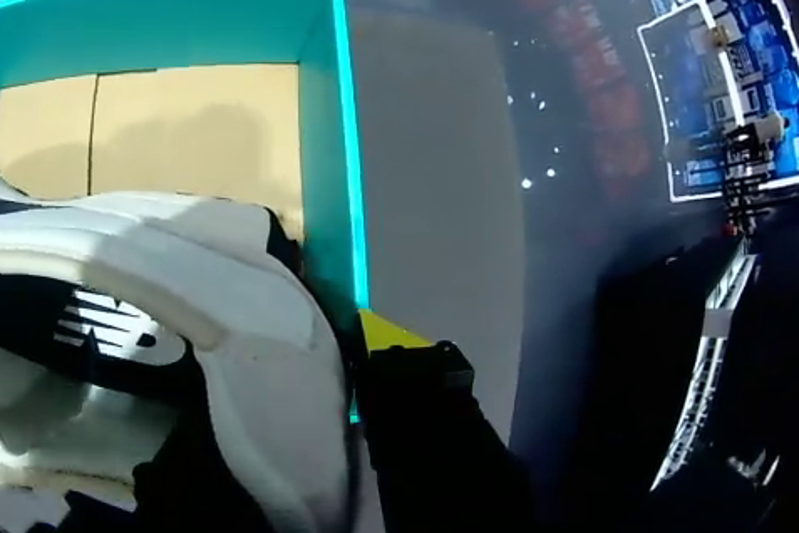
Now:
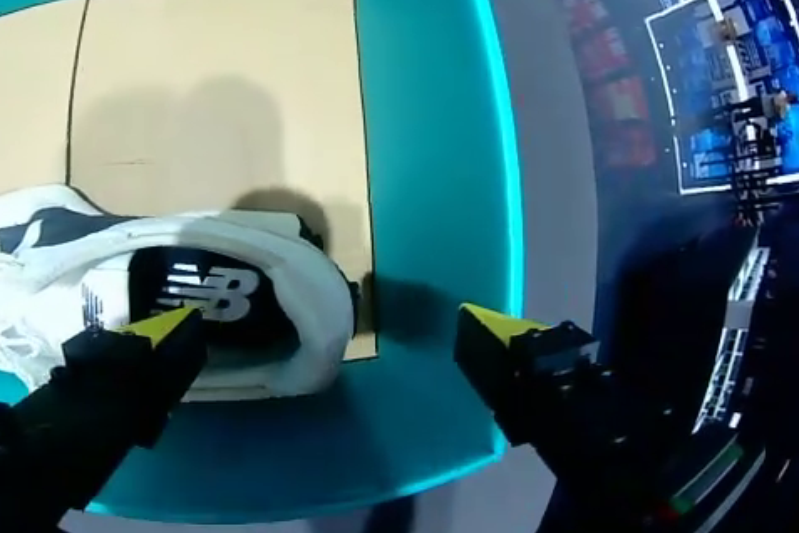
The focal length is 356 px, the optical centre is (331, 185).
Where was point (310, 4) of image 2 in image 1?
[264, 80]
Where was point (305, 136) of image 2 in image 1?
[259, 184]
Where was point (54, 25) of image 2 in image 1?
[71, 94]
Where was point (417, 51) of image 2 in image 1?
[323, 134]
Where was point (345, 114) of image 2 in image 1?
[289, 167]
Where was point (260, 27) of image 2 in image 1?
[226, 101]
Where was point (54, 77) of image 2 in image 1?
[76, 136]
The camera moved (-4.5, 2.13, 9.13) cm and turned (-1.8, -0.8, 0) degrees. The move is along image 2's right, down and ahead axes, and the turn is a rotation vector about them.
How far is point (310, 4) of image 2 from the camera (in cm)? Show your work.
Match in image 1: (264, 80)
Lens distortion: too large to triangulate
Depth: about 24.2 cm
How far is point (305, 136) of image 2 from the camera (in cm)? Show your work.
Match in image 1: (259, 184)
Lens distortion: small
With the camera's turn undone = (259, 184) rotated by (1.8, 0.8, 0) degrees = (264, 173)
Disparity in x = 264 - 305 = -41 px
Pixels from centre = 264 - 331 = -67 px
Depth = (focal length * move right - pixels from centre * move ahead) / disparity = (356 * (-4.5) - (-67) * 9.13) / (-41) = (-1602 - (-611.71)) / (-41) = -990.29 / (-41) = 24.2 cm
